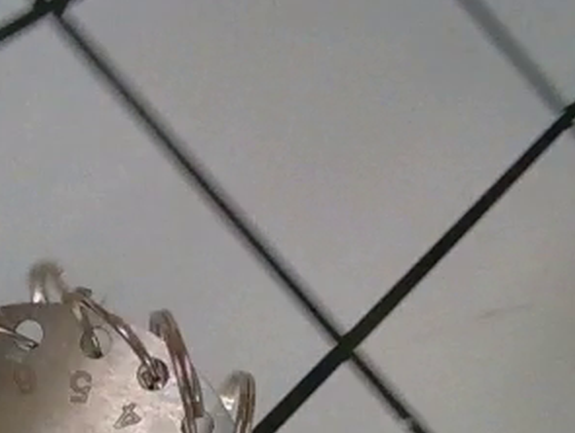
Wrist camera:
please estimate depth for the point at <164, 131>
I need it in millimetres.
approx. 173 millimetres
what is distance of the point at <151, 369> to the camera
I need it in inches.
approx. 5.9 inches
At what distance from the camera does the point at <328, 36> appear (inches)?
approx. 7.8 inches
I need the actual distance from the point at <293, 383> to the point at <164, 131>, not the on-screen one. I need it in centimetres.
approx. 6.2 centimetres
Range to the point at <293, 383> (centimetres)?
approx. 16.5 centimetres
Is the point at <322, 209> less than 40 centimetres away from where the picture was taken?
yes
